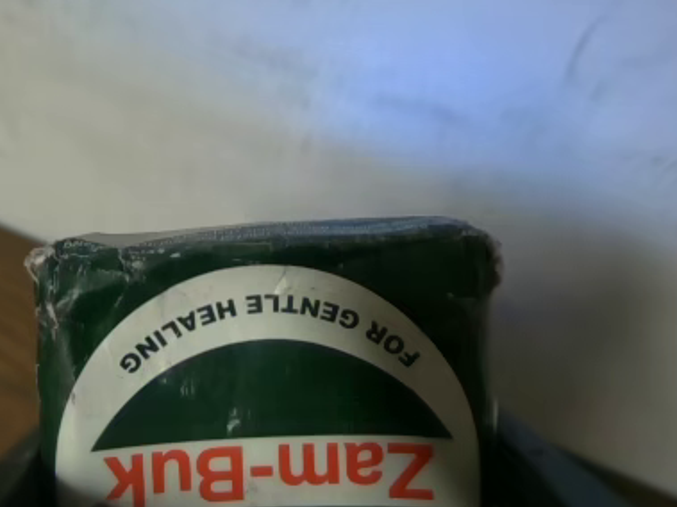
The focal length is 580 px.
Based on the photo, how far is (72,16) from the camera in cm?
18.5

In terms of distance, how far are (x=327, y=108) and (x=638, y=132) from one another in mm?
80

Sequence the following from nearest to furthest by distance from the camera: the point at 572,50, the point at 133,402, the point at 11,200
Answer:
the point at 133,402 → the point at 572,50 → the point at 11,200

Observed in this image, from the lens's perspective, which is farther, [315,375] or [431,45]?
[431,45]

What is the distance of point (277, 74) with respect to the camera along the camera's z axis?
0.174 m

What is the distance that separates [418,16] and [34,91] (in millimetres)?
157

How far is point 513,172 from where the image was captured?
0.169 meters

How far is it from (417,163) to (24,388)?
190 millimetres

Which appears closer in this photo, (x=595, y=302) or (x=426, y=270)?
(x=426, y=270)

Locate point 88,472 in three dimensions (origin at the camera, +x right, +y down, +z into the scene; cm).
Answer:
(-3.0, 2.7, 6.6)

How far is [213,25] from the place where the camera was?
170 millimetres

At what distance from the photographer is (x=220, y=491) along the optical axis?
0.219 ft

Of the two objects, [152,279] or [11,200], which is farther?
[11,200]

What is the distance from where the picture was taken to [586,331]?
0.201 meters

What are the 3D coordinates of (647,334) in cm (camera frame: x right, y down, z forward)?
(9.4, 2.5, 19.3)

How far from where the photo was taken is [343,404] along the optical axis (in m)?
0.070

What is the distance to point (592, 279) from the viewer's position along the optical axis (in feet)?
0.609

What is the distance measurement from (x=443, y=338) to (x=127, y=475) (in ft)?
0.137

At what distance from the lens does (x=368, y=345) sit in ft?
0.233

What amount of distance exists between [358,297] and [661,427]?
194 mm

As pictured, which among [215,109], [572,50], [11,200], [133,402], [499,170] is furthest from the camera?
[11,200]

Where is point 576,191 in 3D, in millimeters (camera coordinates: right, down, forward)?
(63, -17, 167)
